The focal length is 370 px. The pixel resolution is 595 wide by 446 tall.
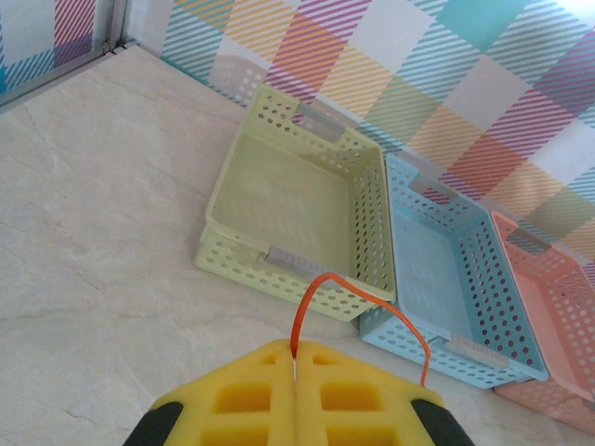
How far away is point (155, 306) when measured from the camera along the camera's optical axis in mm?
335

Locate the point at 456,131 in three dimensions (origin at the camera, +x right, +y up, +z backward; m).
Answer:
(0.267, 0.151, -0.591)

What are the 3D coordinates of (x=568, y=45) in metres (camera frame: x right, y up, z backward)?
(0.370, 0.240, -0.484)

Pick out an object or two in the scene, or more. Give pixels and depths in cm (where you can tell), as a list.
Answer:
- yellow-green basket (297, 218): 49.4 cm
- orange cable (380, 301)
- blue basket (447, 279): 56.4 cm

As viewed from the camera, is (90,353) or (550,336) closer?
(90,353)

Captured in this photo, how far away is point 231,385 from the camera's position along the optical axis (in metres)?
0.07

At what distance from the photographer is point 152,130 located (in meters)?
0.48

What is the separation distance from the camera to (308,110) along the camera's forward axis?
1.746ft

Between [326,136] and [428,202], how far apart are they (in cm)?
20.1

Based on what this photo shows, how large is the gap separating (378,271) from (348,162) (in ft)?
0.76

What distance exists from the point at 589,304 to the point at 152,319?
26.29 inches

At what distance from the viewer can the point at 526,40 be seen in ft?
1.61

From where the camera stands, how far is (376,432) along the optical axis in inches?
2.33

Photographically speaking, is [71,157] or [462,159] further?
[462,159]

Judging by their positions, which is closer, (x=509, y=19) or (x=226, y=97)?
(x=509, y=19)

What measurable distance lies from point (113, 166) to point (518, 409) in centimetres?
58.2

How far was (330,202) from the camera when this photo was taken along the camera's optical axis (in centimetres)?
55.1

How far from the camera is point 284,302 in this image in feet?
1.32
